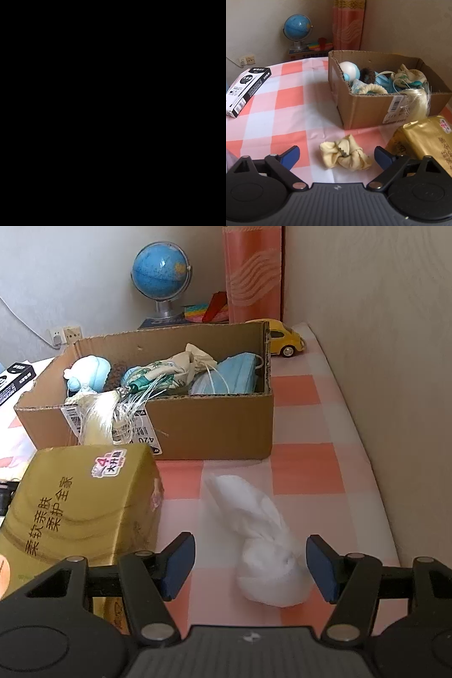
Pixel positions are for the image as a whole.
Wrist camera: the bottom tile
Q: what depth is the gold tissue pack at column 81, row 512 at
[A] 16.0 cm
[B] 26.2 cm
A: [A]
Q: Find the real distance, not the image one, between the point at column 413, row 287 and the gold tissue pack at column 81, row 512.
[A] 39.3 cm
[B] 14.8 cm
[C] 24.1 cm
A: [C]
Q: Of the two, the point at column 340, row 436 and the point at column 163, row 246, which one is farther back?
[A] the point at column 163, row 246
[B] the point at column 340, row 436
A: [A]
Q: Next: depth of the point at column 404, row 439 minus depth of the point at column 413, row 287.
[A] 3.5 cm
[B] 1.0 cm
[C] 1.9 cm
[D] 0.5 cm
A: [A]
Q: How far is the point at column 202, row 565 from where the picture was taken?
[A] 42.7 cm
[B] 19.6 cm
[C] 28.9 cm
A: [B]
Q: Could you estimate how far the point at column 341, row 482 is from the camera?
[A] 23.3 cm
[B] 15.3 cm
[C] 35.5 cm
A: [A]
